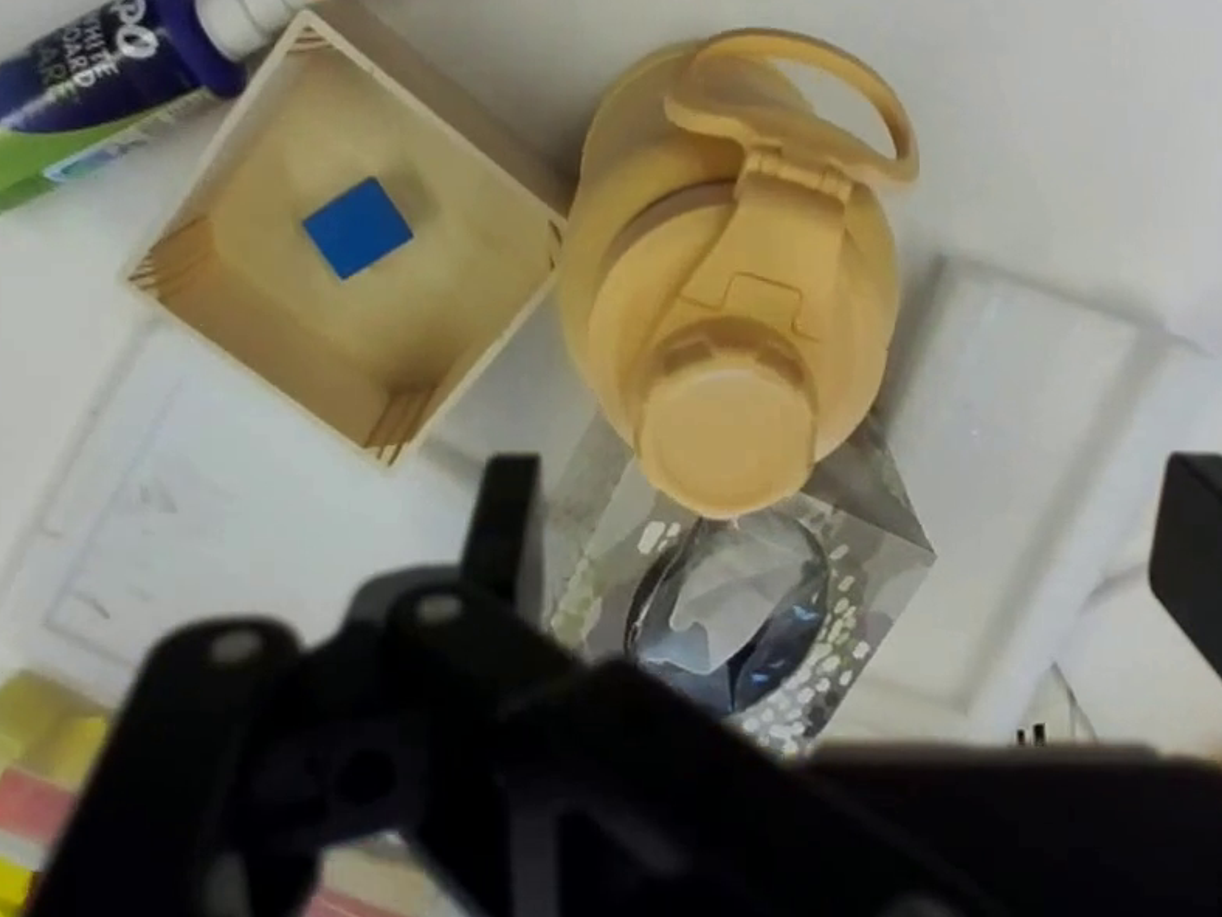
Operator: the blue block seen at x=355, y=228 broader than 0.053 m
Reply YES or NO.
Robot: NO
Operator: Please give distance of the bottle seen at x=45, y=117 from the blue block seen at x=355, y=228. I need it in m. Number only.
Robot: 0.119
